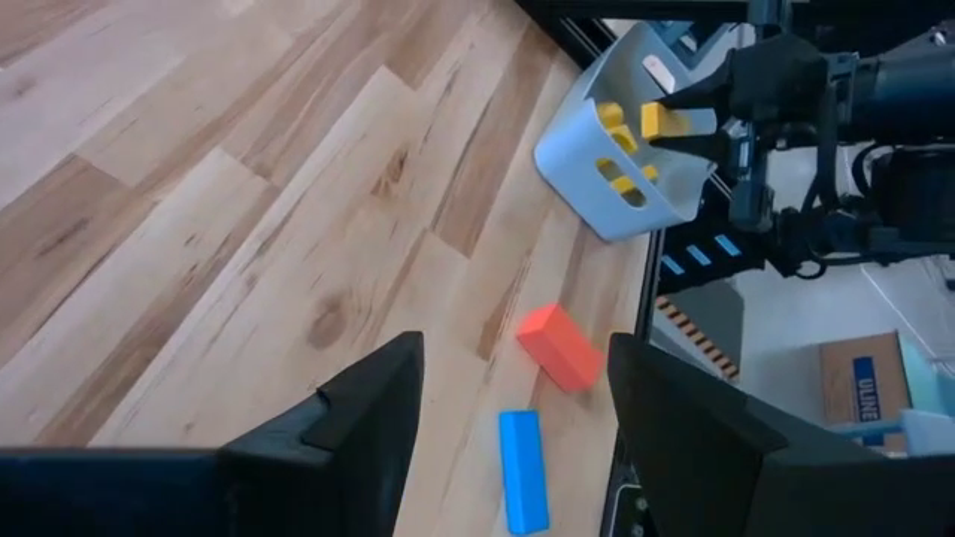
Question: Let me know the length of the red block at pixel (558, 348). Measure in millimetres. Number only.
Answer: 69

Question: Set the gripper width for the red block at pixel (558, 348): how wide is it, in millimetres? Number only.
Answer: 39

